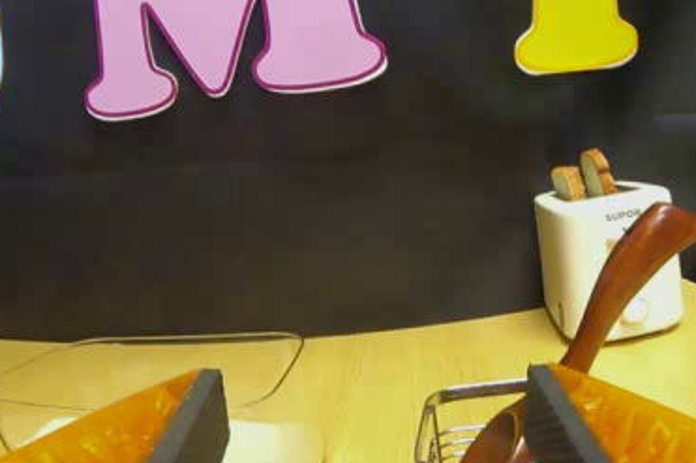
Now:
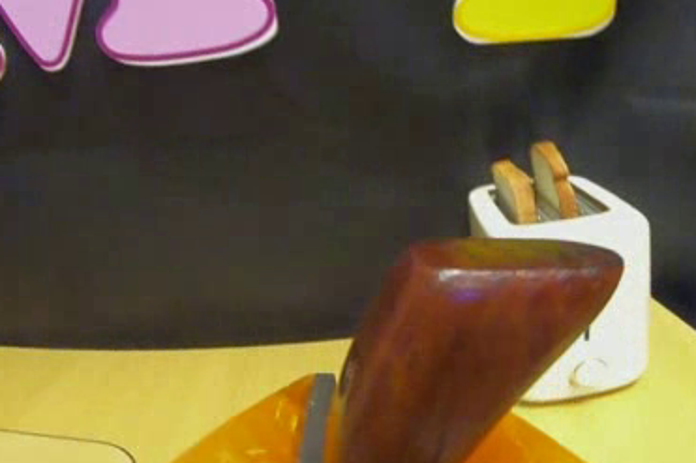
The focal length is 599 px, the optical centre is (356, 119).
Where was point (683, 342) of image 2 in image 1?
out of view
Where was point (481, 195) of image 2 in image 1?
[546, 198]
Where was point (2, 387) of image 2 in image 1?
[136, 368]
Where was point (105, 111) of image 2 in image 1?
[254, 129]
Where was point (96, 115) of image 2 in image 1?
[246, 132]
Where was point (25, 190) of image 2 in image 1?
[182, 193]
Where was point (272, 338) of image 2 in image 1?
[377, 325]
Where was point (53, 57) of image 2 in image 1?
[217, 86]
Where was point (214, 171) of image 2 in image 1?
[339, 176]
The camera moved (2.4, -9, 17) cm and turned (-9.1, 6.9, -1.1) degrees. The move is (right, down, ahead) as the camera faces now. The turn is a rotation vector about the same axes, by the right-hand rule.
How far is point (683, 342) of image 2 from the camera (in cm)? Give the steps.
Match in image 1: out of view, so can't triangulate
Estimated depth: about 48.5 cm
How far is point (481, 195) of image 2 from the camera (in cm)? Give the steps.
Match in image 1: (546, 198)
Lens distortion: too large to triangulate
Estimated depth: about 56.5 cm
